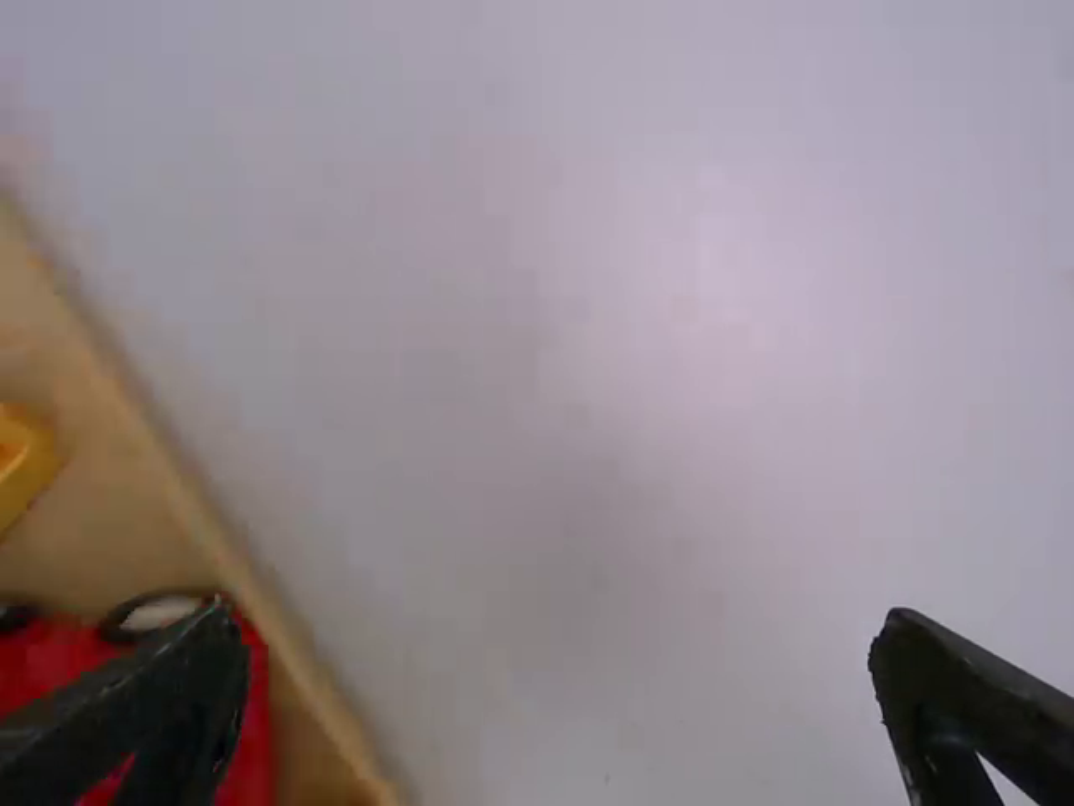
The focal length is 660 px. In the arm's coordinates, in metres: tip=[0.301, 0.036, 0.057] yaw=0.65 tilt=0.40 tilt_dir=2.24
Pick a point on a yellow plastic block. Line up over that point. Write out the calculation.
Yellow plastic block: at (27, 445)
Where the gripper would land: (557, 511)
Gap right in the picture ≈ -0.130 m
Gap up in the picture ≈ 0.024 m
Picture right, in the arm's axes = (cos(yaw), sin(yaw)) = (cos(0.65), sin(0.65)) = (0.796, 0.605)
Picture up, in the arm's axes = (-sin(yaw), cos(yaw)) = (-0.605, 0.796)
Move = gap right * picture right + gap up * picture up = -0.130 * (0.796, 0.605) + 0.024 * (-0.605, 0.796) = (-0.118, -0.060) m
Goal = tip + move = (0.301, 0.036) + (-0.118, -0.060) = (0.183, -0.024) m
Distance to move = sqrt((-0.118)^2 + (-0.060)^2) = 0.132 m
Lined up already (within 0.02 m)? 0.132 >= 0.02, so no
